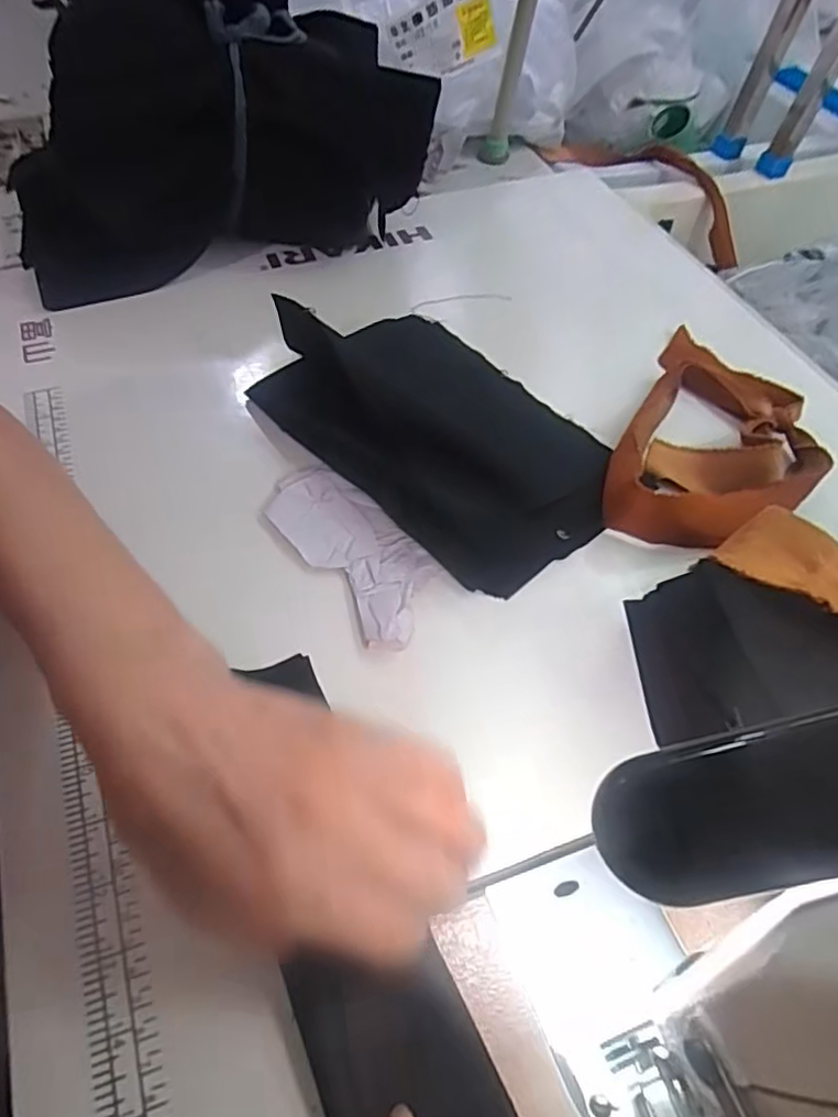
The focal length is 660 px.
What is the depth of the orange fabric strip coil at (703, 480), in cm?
39.0
